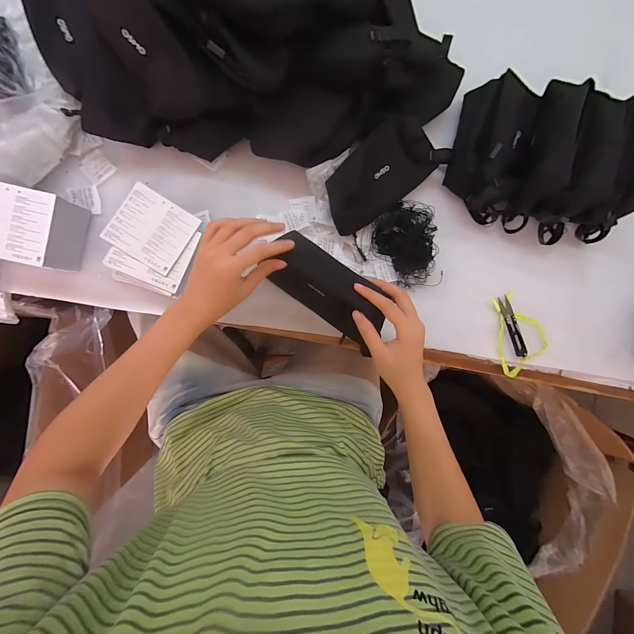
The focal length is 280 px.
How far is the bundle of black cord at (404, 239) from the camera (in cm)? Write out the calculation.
Opposite edges: (407, 201), (407, 289)
True size: about 13.6 cm
Apparent size = 289 - 201 = 88 px
Depth = focal length * true size / apparent size = 280 * 13.6 / 88 = 43.3 cm
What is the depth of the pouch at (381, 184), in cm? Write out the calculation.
Opposite edges: (340, 235), (447, 149)
True size: about 20.3 cm
Apparent size = sqrt((447 - 340)^2 + (235 - 149)^2) = 137 px
Depth = focal length * true size / apparent size = 280 * 20.3 / 137 = 41.5 cm
